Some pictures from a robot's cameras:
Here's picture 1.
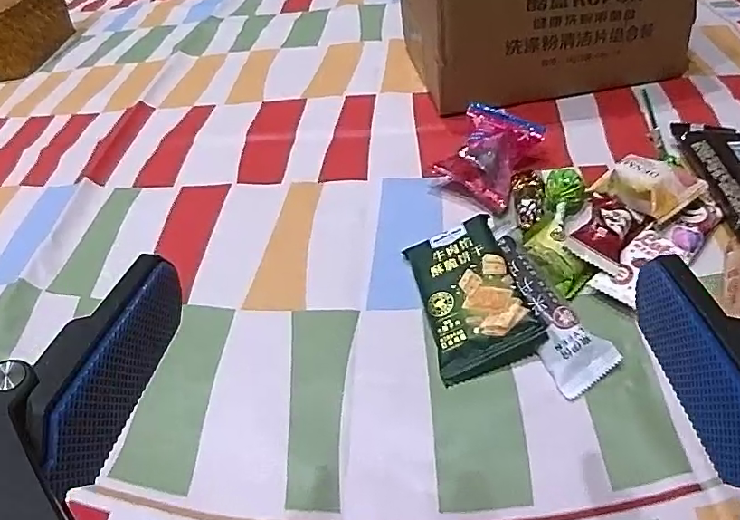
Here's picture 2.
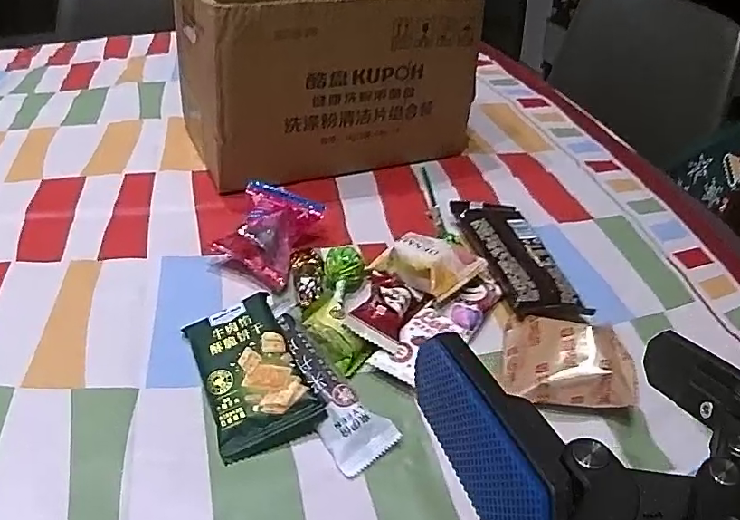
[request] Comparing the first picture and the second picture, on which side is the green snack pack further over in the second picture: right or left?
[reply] Left.
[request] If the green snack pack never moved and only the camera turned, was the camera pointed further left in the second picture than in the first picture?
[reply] No.
